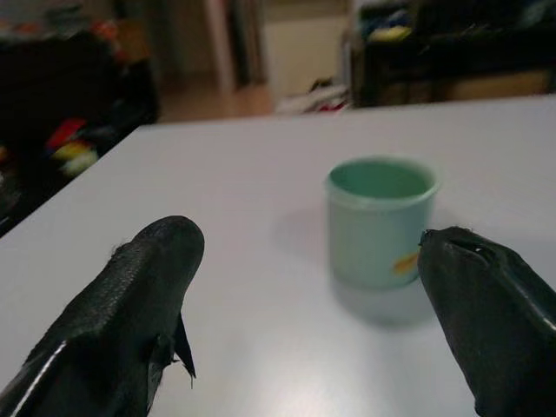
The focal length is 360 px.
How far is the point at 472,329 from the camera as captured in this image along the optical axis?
0.078m

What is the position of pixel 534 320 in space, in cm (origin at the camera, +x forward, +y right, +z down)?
(6.2, 4.5, 2.0)

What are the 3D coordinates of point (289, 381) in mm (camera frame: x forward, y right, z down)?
(228, 6, 112)

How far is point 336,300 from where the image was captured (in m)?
0.283

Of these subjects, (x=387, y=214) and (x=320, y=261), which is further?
(x=320, y=261)

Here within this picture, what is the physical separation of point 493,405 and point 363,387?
165 mm

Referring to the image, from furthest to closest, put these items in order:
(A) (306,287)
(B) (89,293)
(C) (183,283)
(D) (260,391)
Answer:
(A) (306,287) > (D) (260,391) > (C) (183,283) > (B) (89,293)

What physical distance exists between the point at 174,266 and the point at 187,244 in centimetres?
1.0

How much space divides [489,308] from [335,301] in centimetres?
21.7

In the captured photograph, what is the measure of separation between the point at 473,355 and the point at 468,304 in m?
0.011

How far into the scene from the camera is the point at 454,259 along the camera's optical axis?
0.272 ft

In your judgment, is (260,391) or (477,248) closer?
(477,248)

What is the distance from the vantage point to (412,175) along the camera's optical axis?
287 mm

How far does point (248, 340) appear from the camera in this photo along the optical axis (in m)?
0.257

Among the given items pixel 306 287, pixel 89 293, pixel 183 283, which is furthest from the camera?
pixel 306 287

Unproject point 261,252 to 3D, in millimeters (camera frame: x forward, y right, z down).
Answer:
(340, -18, 42)

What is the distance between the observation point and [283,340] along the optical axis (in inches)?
10.04

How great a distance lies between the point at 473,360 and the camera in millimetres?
78

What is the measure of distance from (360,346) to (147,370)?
206 mm

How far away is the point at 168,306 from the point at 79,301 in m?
0.019

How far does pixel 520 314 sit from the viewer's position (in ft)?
0.212

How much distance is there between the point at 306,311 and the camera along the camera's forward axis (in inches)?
10.90
